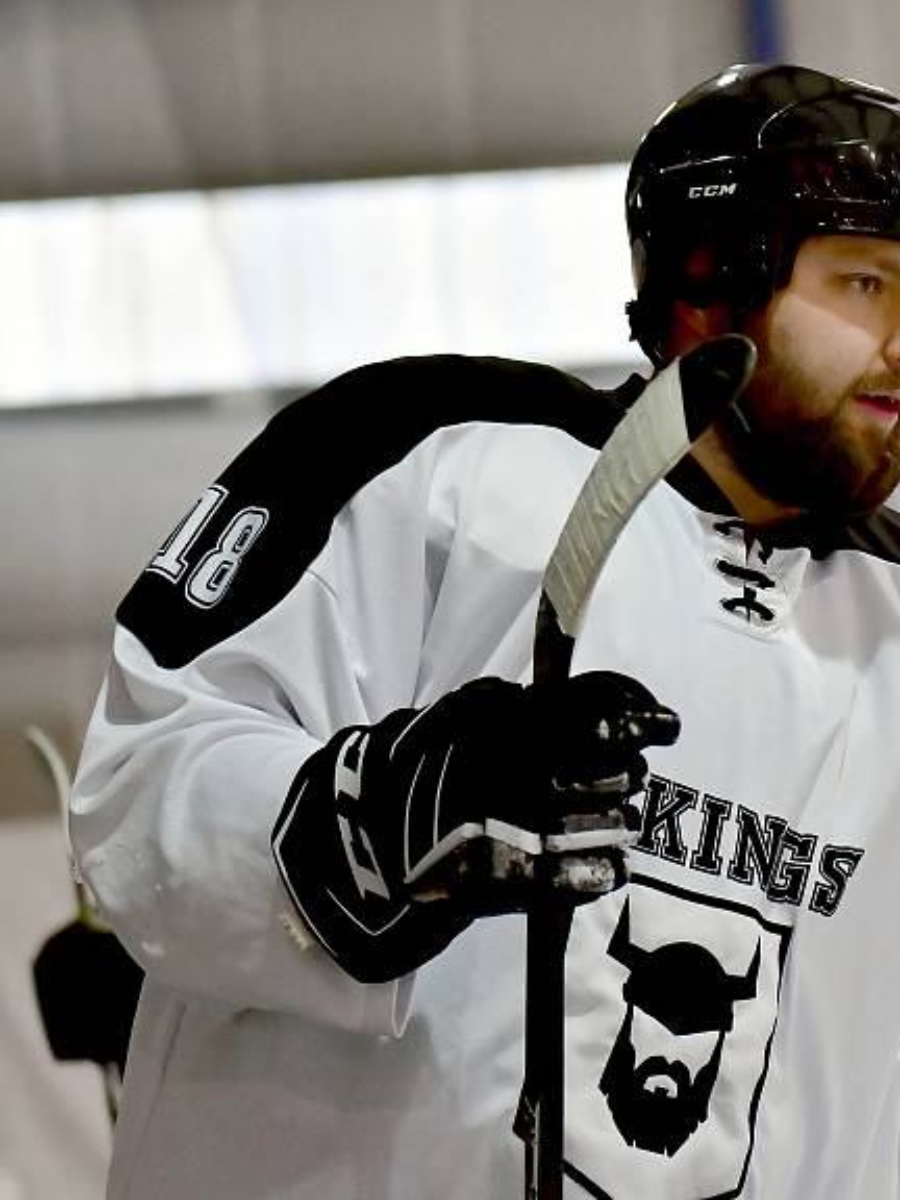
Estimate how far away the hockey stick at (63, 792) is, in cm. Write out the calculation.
Endpoints: (35, 724), (92, 919)
Real span ≈ 29.0 cm
Span in the image = sqrt((92 - 35)^2 + (919 - 724)^2) = 203 px
Focal length ≈ 4420 px
Distance from the camera = focal length * real span / span in the image = 4420 * 29.0 / 203 = 631.4 cm
